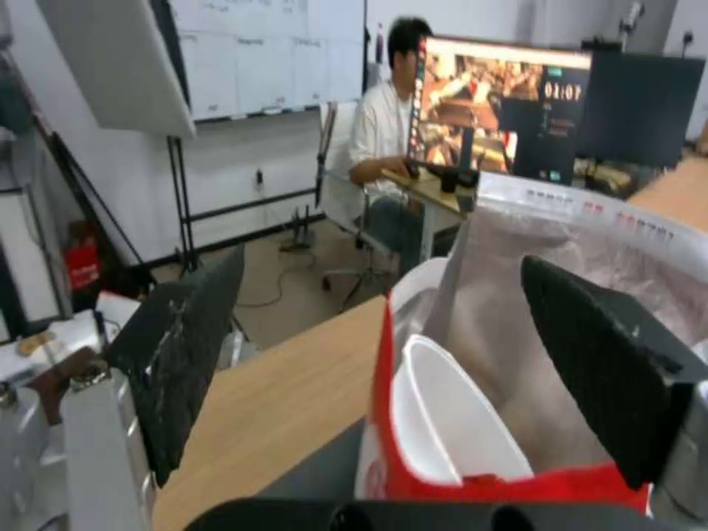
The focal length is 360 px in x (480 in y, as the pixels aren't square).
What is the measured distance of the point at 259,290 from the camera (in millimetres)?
2662

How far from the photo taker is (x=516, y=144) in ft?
4.658

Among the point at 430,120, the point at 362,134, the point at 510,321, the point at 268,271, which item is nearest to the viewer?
the point at 510,321

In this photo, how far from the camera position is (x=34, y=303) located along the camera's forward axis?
1414 millimetres

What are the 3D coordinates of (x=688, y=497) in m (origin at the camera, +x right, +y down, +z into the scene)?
(0.066, 0.034, 0.069)

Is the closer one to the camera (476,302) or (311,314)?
(476,302)

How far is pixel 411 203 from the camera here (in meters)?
2.000

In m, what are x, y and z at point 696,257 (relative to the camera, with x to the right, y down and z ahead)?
(0.335, -0.007, 0.346)

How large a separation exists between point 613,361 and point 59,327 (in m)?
1.300

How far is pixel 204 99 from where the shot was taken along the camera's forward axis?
102.15 inches

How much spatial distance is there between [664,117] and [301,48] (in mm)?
2464

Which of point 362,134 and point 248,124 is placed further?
point 248,124

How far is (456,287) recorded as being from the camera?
508mm

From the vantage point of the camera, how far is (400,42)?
6.568 feet

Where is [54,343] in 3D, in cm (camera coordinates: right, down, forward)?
(-79.3, 15.3, 94.7)

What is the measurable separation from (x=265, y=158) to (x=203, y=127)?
21.99 inches

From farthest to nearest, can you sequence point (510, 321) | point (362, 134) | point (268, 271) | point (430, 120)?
point (268, 271) → point (362, 134) → point (430, 120) → point (510, 321)

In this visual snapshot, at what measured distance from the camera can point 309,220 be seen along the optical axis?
3530 mm

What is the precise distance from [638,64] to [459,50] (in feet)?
2.863

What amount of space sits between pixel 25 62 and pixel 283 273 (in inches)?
72.06

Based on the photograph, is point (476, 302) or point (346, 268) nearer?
point (476, 302)

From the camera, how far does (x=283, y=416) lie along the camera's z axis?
2.041 ft

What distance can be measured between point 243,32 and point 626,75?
2394 mm
